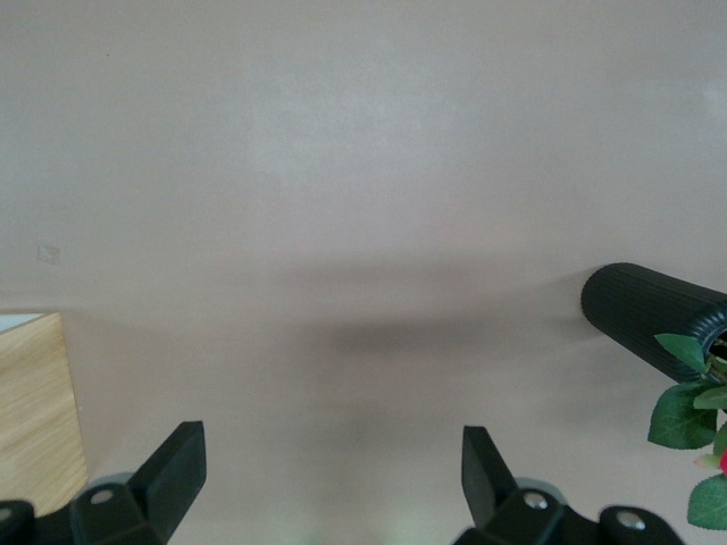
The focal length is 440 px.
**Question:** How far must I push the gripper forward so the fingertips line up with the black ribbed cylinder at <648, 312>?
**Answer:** 27.2cm

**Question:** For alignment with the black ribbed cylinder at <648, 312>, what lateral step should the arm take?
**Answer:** right by 29.6cm

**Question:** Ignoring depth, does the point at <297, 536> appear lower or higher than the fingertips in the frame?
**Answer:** lower

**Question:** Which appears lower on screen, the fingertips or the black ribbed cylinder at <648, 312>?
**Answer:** the fingertips

